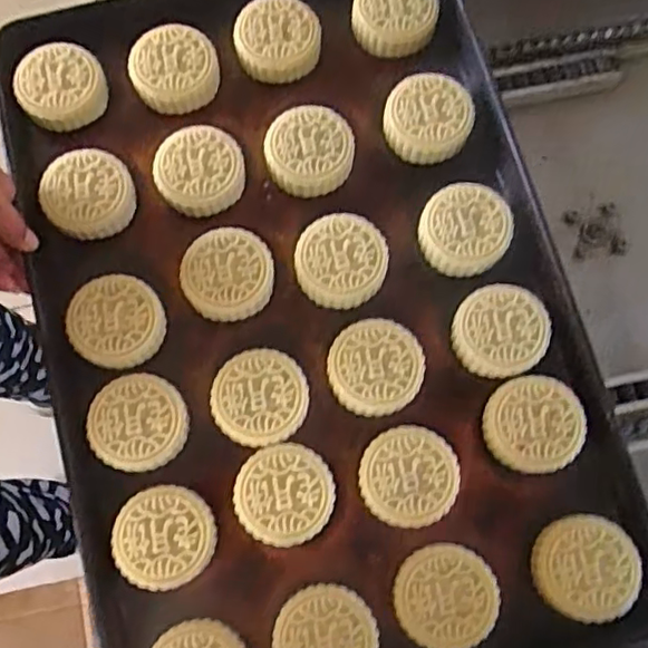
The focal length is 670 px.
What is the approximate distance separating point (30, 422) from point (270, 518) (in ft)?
2.70

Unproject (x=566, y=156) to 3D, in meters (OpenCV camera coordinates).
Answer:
(0.224, -0.154, 0.632)

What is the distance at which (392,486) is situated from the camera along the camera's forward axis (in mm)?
480

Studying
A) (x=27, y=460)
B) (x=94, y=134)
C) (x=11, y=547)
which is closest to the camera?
(x=94, y=134)

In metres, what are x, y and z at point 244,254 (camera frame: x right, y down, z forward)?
(-0.062, -0.054, 0.528)

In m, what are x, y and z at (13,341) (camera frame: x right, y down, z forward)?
(-0.425, 0.025, 0.916)

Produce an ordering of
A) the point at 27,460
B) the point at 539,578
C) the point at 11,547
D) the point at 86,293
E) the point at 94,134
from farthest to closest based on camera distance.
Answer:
the point at 27,460
the point at 11,547
the point at 94,134
the point at 86,293
the point at 539,578

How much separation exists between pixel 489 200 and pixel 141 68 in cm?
30.6

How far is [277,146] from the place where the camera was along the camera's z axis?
55.7cm

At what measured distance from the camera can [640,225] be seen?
0.68 m

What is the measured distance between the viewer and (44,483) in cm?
103.7

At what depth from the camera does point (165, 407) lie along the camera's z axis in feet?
1.63

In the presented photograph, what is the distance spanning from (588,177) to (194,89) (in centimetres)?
36.9

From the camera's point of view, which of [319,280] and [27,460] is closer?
[319,280]

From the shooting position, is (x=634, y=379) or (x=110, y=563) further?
(x=634, y=379)

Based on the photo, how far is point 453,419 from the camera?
1.683 feet

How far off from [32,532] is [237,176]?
0.62 m

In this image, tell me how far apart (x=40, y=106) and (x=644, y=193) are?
21.76 inches

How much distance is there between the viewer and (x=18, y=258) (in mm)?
524

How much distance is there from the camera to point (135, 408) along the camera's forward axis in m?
0.49

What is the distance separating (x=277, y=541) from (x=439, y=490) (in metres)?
0.12

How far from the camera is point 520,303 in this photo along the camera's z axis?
520mm

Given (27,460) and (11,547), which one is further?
(27,460)
